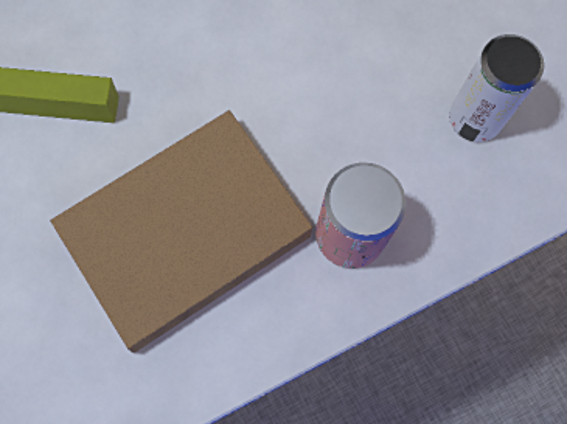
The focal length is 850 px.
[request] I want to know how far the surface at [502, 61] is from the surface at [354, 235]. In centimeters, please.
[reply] 19.3
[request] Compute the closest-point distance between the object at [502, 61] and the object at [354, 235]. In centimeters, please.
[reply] 11.3
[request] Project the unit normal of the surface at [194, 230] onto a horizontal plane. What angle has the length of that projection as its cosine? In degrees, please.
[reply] 90
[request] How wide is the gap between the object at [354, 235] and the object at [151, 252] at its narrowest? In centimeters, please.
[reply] 0.5
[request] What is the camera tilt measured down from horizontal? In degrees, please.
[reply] 75
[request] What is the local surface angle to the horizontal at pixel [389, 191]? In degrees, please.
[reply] 1
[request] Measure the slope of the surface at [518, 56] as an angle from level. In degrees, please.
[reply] 0
